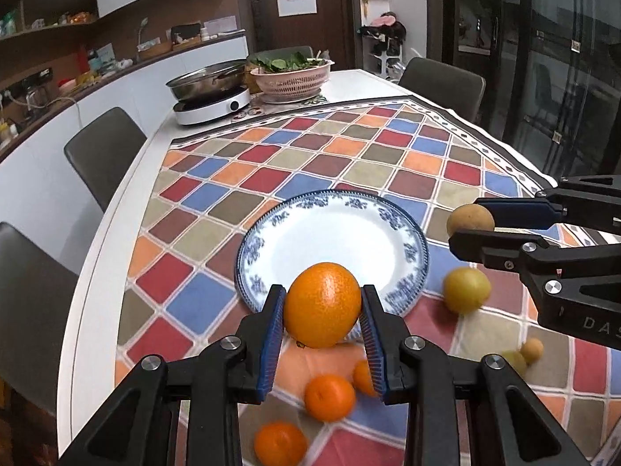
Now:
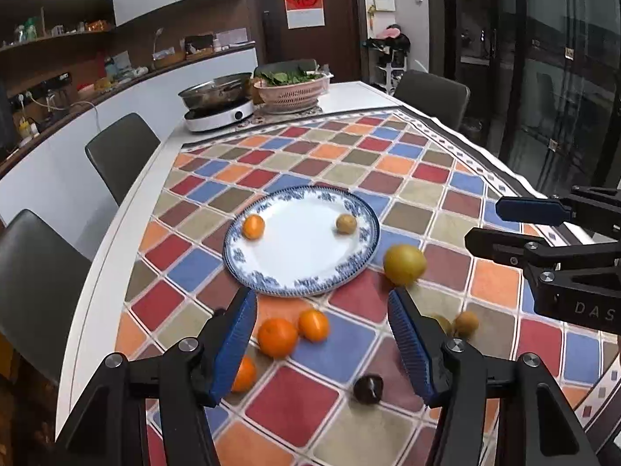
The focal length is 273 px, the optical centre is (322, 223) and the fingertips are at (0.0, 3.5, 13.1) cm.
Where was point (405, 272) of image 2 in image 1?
[470, 299]
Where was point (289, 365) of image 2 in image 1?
[346, 427]
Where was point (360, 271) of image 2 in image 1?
[415, 300]
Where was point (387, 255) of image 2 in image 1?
[447, 279]
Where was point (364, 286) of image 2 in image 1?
[421, 320]
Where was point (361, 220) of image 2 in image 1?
[403, 234]
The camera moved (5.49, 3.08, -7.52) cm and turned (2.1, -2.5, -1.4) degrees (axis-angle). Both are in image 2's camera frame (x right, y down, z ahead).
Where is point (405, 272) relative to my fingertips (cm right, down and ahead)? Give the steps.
In image 1: (470, 299)
Lens distortion: too large to triangulate
Estimated depth ≈ 27.9 cm
Right of the camera ≈ 9.0 cm
Down from the camera ≈ 5.2 cm
From the fingertips = (right, down, depth) - fingertips = (9.0, 5.2, 27.9) - (0.0, 3.5, 13.1) = (9.0, 1.7, 14.8) cm
If I closed now, would that point be between the fingertips? no
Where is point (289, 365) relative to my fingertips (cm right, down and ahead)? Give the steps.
In image 1: (346, 427)
Lens distortion: too large to triangulate
Estimated depth ≈ 24.4 cm
Right of the camera ≈ -3.2 cm
Down from the camera ≈ 14.1 cm
From the fingertips = (right, down, depth) - fingertips = (-3.2, 14.1, 24.4) - (0.0, 3.5, 13.1) = (-3.2, 10.6, 11.3) cm
If I closed now, would that point be between the fingertips? no
